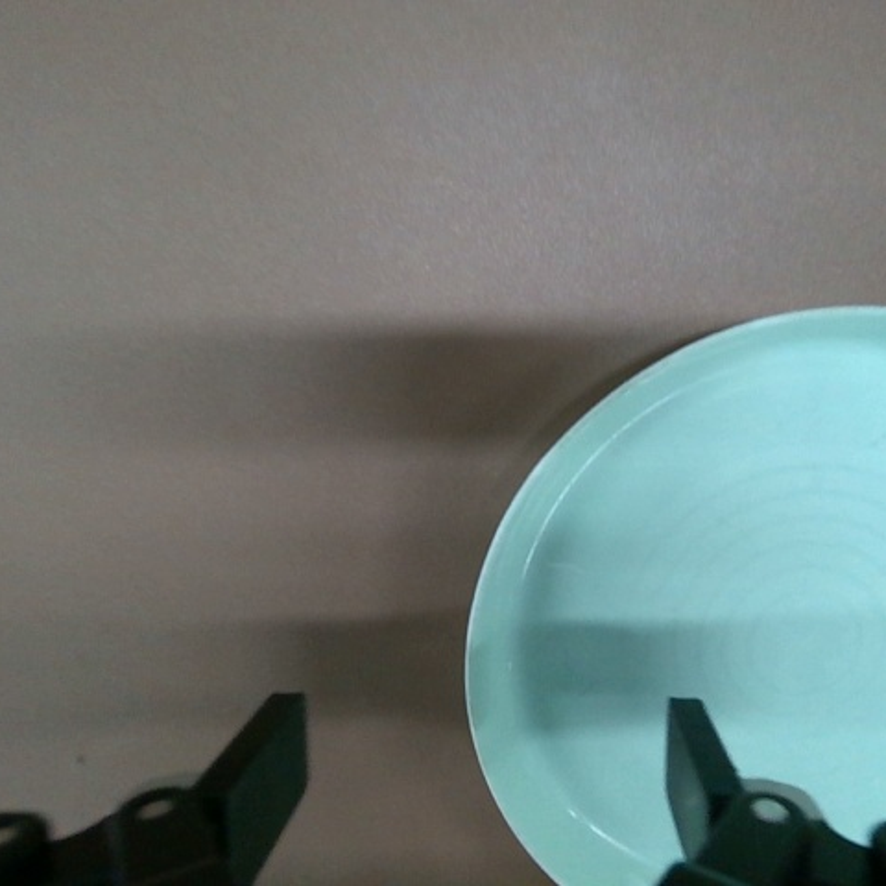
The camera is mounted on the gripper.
How would the gripper need to translate, in its own coordinates, for its tips to touch the mint-green round plate @ [831, 526]?
right: 9.2 cm, up: 3.9 cm, forward: 3.3 cm

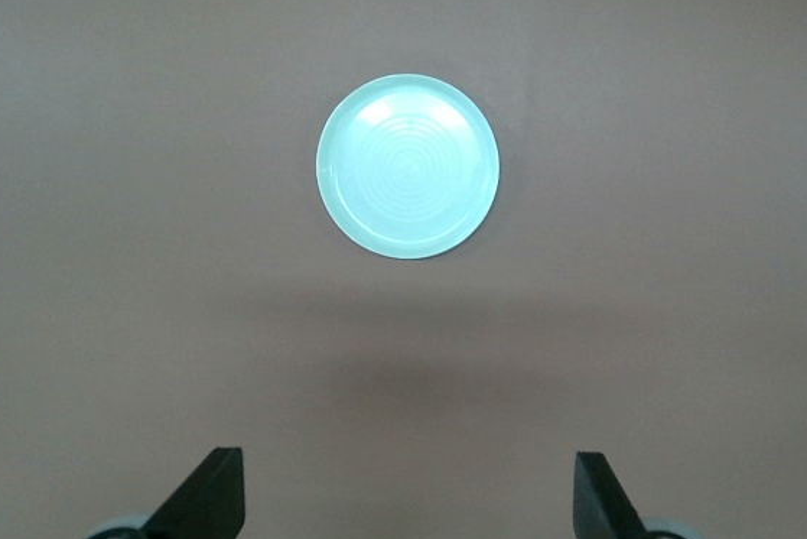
How would the gripper need to translate, in its own coordinates, for its tips to touch the mint-green round plate @ [407, 155]?
left: 3.0 cm, up: 12.5 cm, forward: 43.0 cm

